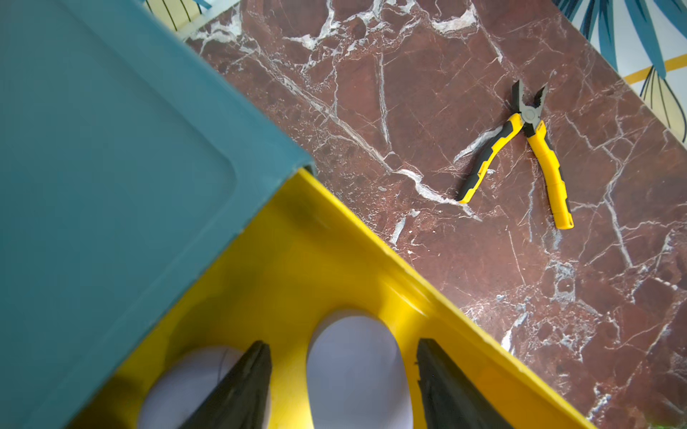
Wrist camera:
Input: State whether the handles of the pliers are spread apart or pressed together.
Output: The handles of the pliers are spread apart.
Input: Q: in the tool frame, how should the end effector translate to align with the spot at (357, 371)?
Output: 0.5 cm right, 0.3 cm down
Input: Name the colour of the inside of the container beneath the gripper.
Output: The inside of the container is yellow.
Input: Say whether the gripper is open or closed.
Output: The gripper is open.
